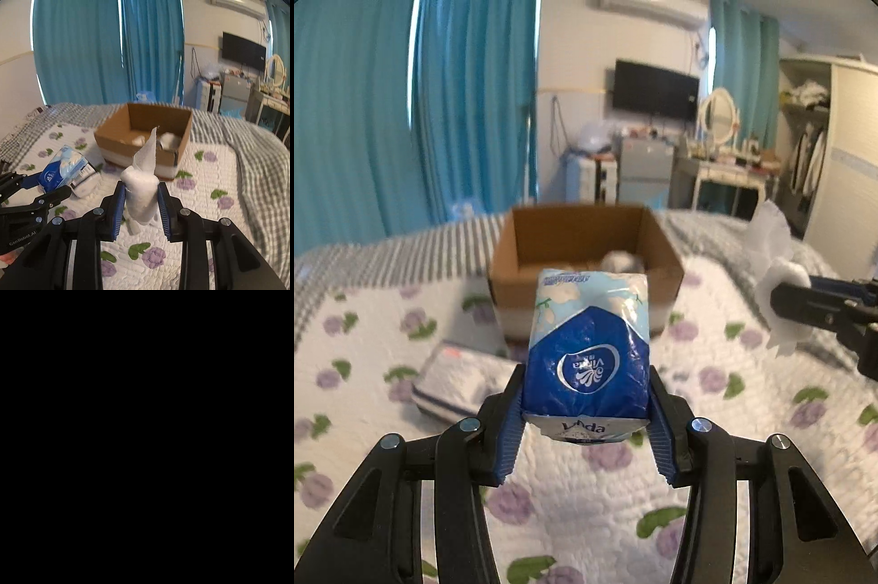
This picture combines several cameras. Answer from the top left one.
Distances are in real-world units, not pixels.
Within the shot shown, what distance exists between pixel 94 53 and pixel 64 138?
1.283 m

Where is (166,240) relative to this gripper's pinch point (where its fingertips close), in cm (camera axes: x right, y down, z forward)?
(4.7, 15.0, 9.8)

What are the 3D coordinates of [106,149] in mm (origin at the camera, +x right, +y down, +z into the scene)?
(-100, 10, 349)

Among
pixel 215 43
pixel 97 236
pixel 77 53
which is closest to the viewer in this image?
pixel 97 236

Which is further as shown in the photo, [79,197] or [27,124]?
[27,124]

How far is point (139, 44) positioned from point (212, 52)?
3.694 feet

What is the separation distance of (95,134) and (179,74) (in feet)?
6.587

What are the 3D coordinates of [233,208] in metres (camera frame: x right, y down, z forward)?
(0.217, 0.151, 0.255)

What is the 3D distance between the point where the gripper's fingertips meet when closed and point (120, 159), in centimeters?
23.2

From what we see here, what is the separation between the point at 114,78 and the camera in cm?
178.6

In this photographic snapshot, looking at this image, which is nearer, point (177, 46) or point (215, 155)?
point (215, 155)

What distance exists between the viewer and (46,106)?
32.45 inches

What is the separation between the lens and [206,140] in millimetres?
448

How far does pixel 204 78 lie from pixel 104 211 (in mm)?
1964

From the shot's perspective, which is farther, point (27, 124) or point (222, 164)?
point (27, 124)

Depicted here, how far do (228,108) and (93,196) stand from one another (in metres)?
1.821

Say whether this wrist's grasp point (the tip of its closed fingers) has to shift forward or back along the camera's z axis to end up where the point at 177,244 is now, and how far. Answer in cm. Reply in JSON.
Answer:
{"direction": "forward", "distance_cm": 8.8}

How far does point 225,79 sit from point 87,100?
1661 mm

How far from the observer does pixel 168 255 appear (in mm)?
199

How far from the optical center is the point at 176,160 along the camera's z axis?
284 mm

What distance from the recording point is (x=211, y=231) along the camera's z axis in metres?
0.060

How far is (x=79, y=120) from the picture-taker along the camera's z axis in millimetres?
618

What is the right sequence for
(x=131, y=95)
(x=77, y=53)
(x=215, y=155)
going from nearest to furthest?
(x=215, y=155) < (x=77, y=53) < (x=131, y=95)

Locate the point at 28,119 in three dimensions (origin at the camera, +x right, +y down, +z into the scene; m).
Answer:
(-0.779, -0.184, 0.668)

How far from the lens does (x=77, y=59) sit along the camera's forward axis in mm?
1072

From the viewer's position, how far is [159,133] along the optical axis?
1.588ft

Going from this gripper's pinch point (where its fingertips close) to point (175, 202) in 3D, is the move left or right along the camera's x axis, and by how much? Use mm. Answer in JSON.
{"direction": "right", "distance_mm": 24}
